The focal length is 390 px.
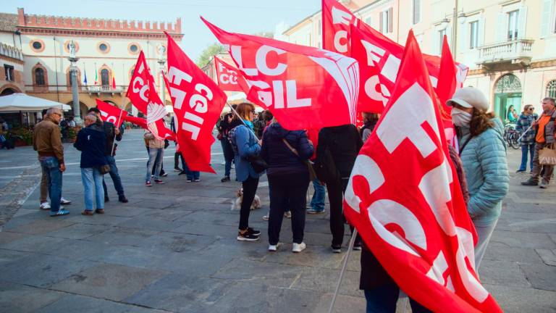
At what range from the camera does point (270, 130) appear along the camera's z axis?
4.41 m

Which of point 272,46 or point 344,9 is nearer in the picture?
point 272,46

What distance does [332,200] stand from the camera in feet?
14.5

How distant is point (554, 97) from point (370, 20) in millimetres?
16899

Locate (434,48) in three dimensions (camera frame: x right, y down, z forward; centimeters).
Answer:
(1080, -741, 2700)

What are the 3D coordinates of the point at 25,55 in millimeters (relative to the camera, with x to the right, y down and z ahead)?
(-32612, -13054, 50656)

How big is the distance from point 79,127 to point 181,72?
468cm

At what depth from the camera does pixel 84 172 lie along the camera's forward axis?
6.36 meters

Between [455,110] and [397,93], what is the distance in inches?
36.8

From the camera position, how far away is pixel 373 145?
202 centimetres

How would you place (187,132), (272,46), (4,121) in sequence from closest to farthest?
1. (272,46)
2. (187,132)
3. (4,121)

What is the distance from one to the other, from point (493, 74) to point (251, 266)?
23801 millimetres

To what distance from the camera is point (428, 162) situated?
6.24ft

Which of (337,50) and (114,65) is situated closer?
(337,50)

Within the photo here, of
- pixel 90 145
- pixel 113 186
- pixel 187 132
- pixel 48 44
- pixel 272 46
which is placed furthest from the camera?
pixel 48 44

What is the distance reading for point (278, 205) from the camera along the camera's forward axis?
4.43 m

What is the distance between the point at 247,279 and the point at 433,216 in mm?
2288

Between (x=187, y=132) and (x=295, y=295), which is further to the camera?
(x=187, y=132)

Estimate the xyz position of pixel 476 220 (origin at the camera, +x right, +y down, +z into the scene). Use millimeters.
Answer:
(1291, 418, 2555)

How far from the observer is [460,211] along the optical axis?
202 centimetres

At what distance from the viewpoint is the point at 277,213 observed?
4453mm

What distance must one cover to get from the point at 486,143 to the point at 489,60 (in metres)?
23.2

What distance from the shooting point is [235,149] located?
5.00m
